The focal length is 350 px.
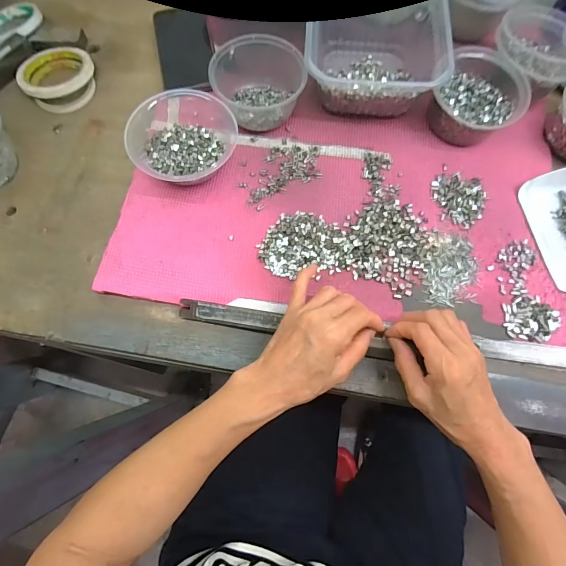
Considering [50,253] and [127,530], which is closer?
[127,530]

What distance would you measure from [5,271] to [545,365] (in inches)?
23.64

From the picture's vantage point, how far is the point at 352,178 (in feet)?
1.451

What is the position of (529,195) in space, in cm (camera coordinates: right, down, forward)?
(30.5, -10.9, 43.4)

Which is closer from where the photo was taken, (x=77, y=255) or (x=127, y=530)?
(x=127, y=530)

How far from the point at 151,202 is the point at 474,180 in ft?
1.308

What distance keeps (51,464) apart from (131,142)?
0.478 m

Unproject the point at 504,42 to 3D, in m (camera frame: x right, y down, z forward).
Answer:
(0.278, -0.302, 0.441)

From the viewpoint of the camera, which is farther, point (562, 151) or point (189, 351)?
point (562, 151)

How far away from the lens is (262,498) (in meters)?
0.488

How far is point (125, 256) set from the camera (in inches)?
15.55

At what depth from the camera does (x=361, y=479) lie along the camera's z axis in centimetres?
53.4

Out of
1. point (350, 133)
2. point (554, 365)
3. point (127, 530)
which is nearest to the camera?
point (127, 530)

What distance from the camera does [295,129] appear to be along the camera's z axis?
46.1 centimetres

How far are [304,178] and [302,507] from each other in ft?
1.471

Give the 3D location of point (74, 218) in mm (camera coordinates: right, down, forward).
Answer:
(-250, -77, 421)

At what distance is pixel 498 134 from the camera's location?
18.06 inches

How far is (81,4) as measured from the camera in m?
0.540

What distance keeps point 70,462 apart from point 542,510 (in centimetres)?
61.5

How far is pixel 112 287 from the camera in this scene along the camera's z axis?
386 mm

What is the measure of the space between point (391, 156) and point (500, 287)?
206 mm

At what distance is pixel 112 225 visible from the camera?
0.419 meters

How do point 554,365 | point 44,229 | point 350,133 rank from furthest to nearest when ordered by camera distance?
point 350,133 → point 44,229 → point 554,365
